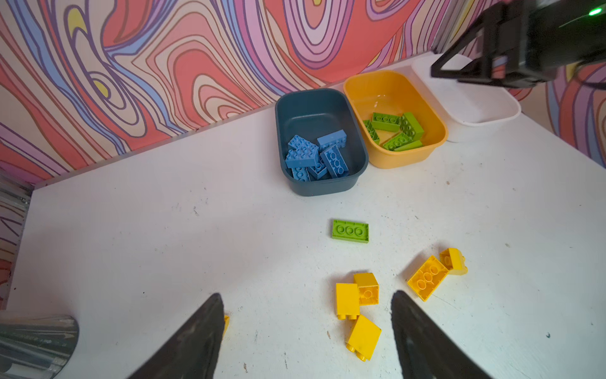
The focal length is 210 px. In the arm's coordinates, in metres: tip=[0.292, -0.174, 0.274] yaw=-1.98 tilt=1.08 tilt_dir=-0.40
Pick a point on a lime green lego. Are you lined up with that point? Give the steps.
Lime green lego: at (348, 231)
Where the gripper would land if it went straight down: (305, 334)
Offset right in the image ≈ 0.078 m
Offset up in the image ≈ 0.144 m
Image right, in the arm's axes = (cos(yaw), sin(yaw)) = (cos(-1.98), sin(-1.98)) = (-0.398, -0.917)
Image up, in the arm's axes = (-sin(yaw), cos(yaw)) = (0.917, -0.398)
Move = offset right × image right + offset up × image up = 0.078 × (-0.398, -0.917) + 0.144 × (0.917, -0.398) = (0.101, -0.129) m
Target = tip + move = (0.292, -0.174) + (0.101, -0.129) = (0.393, -0.303) m
Distance to move = √(0.101² + (-0.129)²) = 0.164 m
Lined up (within 0.02 m)? 0.164 ≥ 0.02, so no
